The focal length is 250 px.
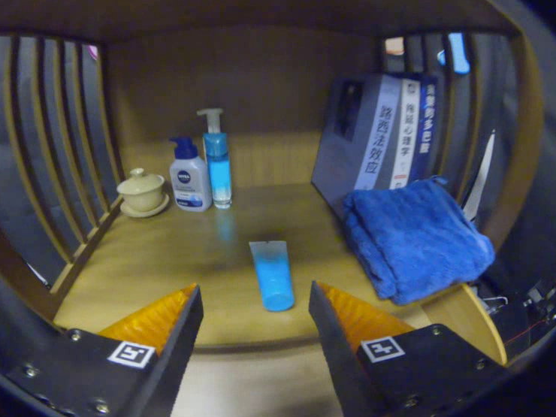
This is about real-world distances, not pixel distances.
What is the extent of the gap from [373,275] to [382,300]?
3.5cm

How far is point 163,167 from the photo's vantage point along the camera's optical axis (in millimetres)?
427

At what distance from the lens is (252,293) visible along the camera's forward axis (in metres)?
0.249

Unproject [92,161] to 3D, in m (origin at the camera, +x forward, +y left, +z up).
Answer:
(0.290, 0.282, 0.080)

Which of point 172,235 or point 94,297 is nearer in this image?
point 94,297

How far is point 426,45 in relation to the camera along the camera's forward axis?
246mm

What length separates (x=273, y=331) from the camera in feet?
0.674

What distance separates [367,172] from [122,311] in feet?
1.214

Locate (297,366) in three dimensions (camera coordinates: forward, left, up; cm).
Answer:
(17.1, -2.0, -15.7)

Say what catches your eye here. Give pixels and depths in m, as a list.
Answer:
- white pump bottle (190, 175): 0.358 m
- light blue tube (272, 275): 0.238 m
- blue pump bottle (217, 157): 0.364 m
- wooden countertop (160, 254): 0.296 m
- folded blue towel (415, 239): 0.240 m
- lidded cup (142, 192): 0.342 m

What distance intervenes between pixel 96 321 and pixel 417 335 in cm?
27.9

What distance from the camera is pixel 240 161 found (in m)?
0.457

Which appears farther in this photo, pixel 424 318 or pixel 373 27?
pixel 373 27

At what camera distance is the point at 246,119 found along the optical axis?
1.355 feet

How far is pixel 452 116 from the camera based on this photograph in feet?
0.861

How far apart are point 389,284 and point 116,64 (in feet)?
1.806

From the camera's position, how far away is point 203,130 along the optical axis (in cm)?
40.6

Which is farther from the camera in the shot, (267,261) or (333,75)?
(333,75)
